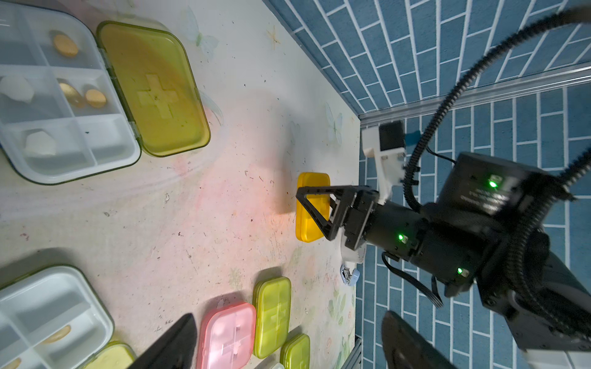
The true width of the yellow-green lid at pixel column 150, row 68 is 7.2 centimeters.
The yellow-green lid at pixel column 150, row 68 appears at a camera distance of 18.9 centimeters.
